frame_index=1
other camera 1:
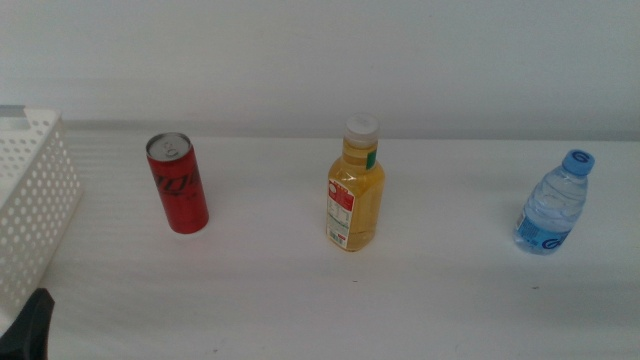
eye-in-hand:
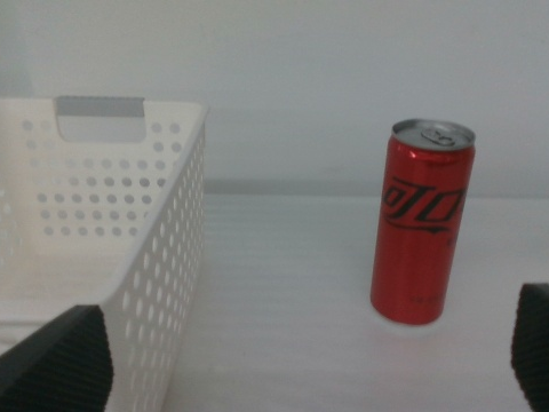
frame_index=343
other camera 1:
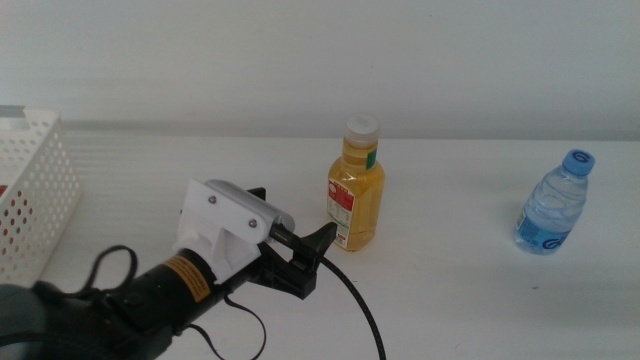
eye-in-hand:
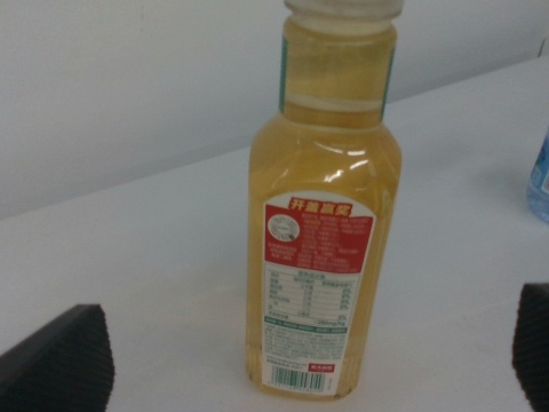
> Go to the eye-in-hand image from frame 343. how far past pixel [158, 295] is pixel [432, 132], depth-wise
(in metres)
0.187 metres
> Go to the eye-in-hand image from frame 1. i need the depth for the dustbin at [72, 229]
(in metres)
0.463 metres
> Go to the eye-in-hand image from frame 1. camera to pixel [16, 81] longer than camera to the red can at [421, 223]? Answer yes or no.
yes
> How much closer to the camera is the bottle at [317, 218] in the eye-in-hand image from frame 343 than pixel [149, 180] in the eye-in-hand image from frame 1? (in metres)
0.255 metres
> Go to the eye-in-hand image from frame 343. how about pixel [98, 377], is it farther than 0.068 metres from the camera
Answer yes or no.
yes
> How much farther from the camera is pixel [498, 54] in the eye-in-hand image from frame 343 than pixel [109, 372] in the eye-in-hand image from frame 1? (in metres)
0.587 metres
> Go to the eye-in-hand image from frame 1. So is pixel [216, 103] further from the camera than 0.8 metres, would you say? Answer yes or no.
no
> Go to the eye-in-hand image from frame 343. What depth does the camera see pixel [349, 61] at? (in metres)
0.174 metres
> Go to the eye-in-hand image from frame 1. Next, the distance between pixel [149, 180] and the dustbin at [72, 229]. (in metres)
0.084 metres
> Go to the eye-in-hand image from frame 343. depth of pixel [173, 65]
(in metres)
0.437 metres
